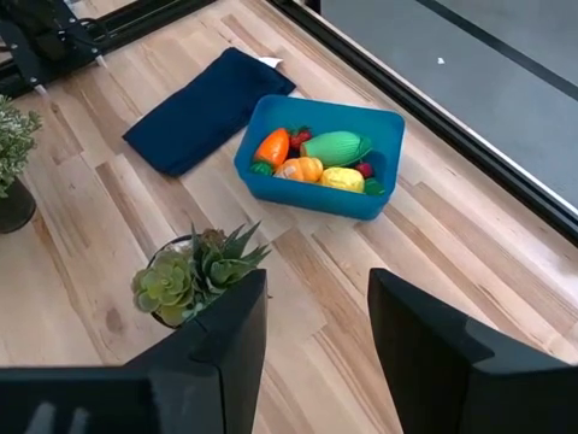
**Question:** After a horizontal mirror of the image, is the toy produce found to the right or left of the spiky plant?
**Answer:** left

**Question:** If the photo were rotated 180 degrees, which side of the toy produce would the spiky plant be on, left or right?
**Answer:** right

